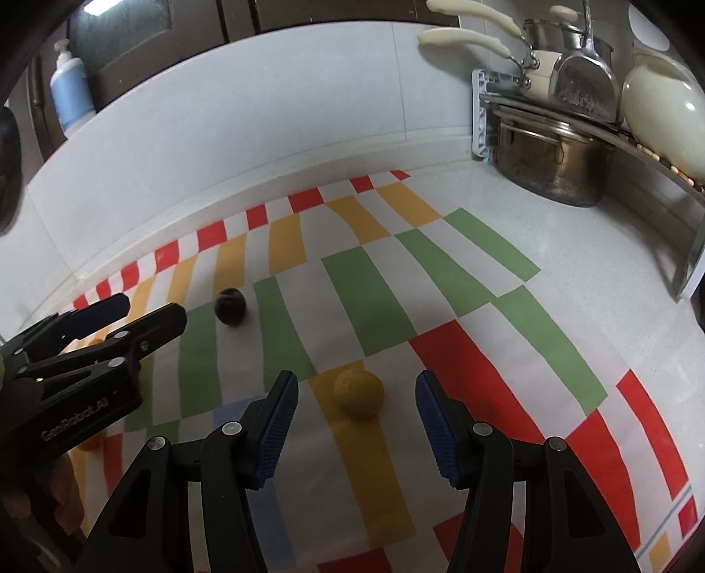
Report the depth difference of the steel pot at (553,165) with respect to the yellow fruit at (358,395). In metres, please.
Roughly 0.120 m.
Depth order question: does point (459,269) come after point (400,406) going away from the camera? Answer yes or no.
Yes.
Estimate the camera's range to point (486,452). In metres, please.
Roughly 0.063 m.
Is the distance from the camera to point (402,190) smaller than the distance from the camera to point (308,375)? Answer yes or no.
No.
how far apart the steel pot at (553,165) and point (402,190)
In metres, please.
Roughly 0.214 m.
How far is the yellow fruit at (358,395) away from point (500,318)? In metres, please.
Roughly 0.114 m.
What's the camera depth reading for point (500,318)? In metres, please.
Roughly 0.173 m.
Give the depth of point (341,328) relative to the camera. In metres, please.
Roughly 0.190 m.
